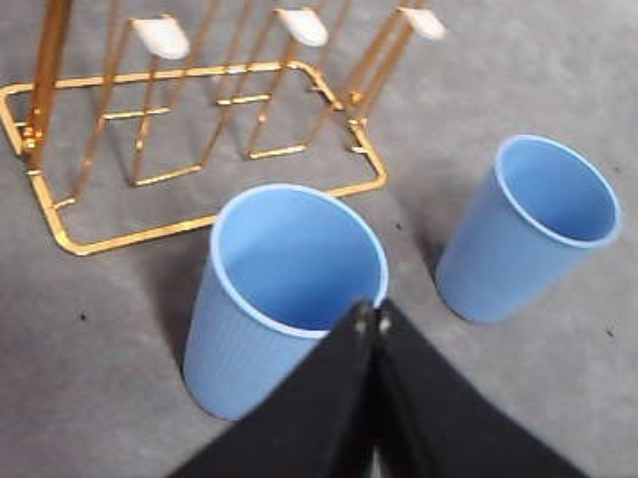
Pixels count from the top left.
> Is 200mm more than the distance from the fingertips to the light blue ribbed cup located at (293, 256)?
no
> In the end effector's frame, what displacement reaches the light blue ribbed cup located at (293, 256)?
left 40mm, down 118mm, forward 257mm
